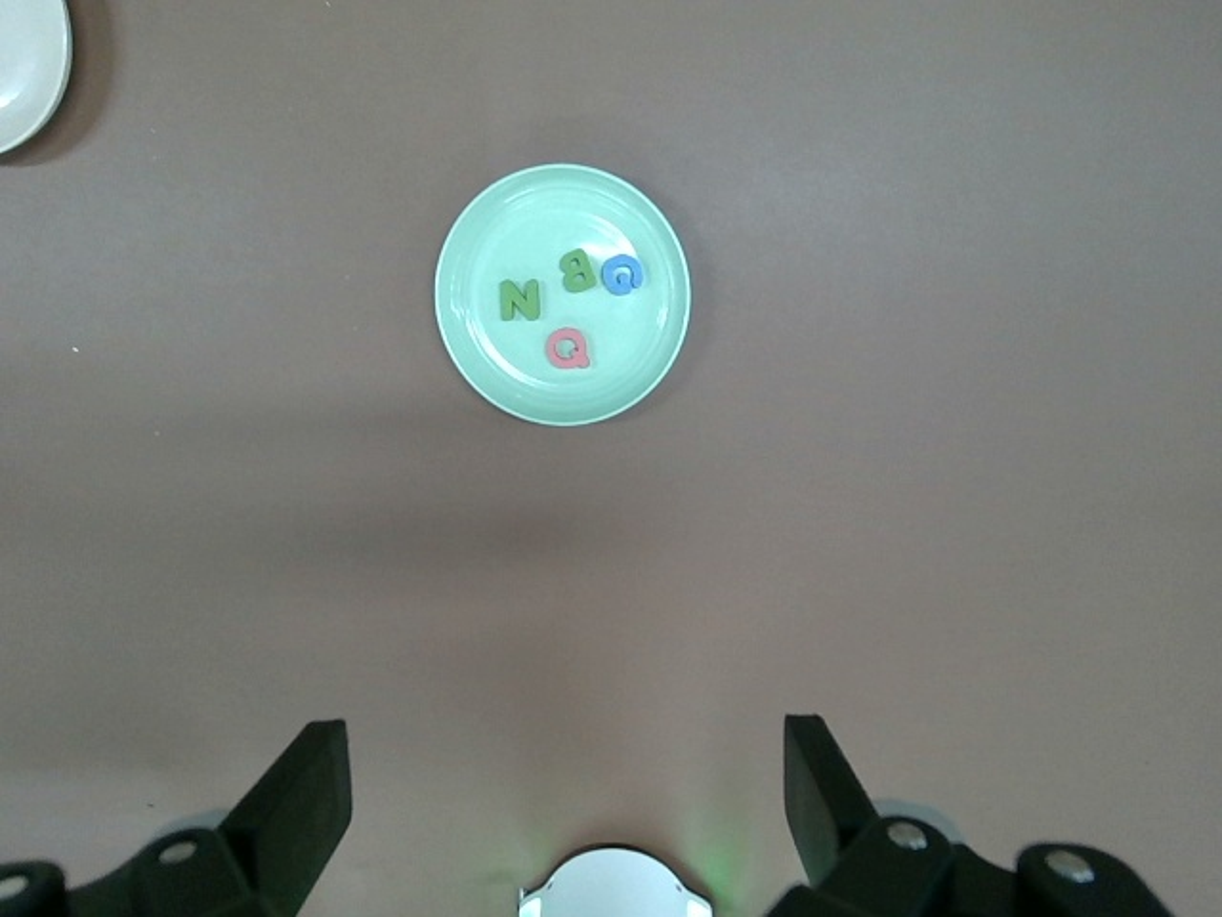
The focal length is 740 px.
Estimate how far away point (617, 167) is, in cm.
57.2
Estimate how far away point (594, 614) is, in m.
0.657
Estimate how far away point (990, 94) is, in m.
0.549
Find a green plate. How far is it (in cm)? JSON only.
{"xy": [562, 268], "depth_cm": 58.8}
